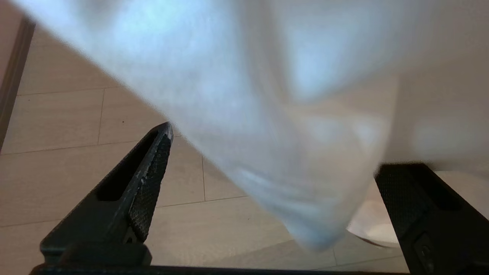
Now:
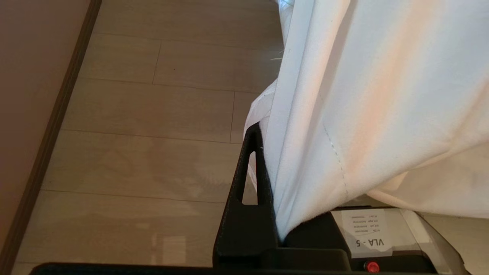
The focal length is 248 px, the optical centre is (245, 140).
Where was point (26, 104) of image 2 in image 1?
out of view
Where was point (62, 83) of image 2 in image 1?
out of view
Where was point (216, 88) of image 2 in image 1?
[177, 134]
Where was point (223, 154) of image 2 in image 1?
[199, 217]
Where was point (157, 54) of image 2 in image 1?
[101, 107]
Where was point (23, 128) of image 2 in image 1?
out of view
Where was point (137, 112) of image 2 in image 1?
[82, 185]
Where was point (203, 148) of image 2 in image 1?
[172, 215]
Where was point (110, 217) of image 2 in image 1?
out of view
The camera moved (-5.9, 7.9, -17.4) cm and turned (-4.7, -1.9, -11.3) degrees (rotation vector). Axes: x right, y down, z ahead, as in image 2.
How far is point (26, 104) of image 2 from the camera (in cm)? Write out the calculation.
Same point in image 1: out of view, so can't triangulate
Estimated depth ≈ 71.2 cm
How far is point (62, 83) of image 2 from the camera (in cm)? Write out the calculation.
Same point in image 1: out of view, so can't triangulate
Estimated depth ≈ 84.6 cm
